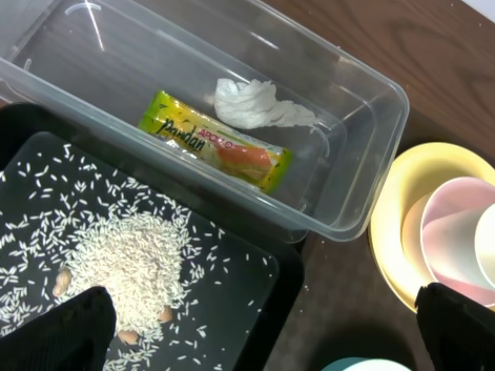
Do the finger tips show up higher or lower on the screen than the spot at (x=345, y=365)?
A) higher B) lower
A
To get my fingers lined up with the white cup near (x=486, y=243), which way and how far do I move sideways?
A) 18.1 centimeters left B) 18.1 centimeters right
B
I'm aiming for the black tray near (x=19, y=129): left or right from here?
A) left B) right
A
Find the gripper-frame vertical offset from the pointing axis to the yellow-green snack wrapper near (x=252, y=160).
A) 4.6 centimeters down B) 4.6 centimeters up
A
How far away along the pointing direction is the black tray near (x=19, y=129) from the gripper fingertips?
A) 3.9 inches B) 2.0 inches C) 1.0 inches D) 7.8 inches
D
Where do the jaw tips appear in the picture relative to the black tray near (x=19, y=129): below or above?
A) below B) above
A
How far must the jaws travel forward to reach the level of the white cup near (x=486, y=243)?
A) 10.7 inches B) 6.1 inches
B
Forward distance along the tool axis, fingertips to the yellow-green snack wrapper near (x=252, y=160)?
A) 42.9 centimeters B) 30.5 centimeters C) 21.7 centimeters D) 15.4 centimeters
C
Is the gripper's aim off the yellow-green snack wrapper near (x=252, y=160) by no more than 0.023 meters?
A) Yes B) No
B
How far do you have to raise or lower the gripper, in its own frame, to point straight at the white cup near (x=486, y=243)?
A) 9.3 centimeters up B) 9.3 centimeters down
B
